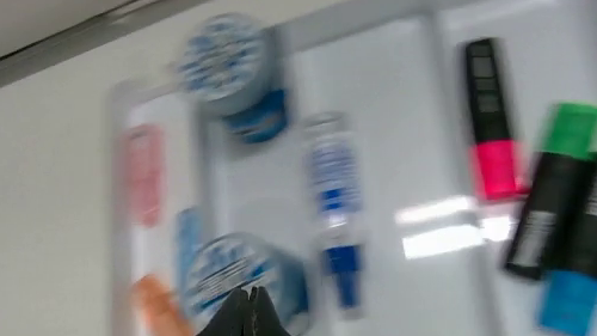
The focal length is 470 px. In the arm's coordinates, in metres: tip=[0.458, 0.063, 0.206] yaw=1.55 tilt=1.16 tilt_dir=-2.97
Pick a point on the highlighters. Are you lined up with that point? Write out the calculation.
Highlighters: at (552, 197)
Where the gripper would land if lowered straight down: (367, 326)
Offset right in the picture ≈ 0.112 m
Offset up in the picture ≈ 0.066 m
Picture right, in the arm's axes = (cos(yaw), sin(yaw)) = (cos(1.55), sin(1.55)) = (0.021, 1.000)
Picture up, in the arm's axes = (-sin(yaw), cos(yaw)) = (-1.000, 0.021)
Move = offset right · picture right + offset up · picture up = 0.112 · (0.021, 1.000) + 0.066 · (-1.000, 0.021) = (-0.064, 0.113) m
New position = tip + move = (0.458, 0.063) + (-0.064, 0.113) = (0.394, 0.176) m
Distance to move = √((-0.064)² + 0.113²) = 0.130 m
Lined up (within 0.02 m)? 0.130 ≥ 0.02, so no
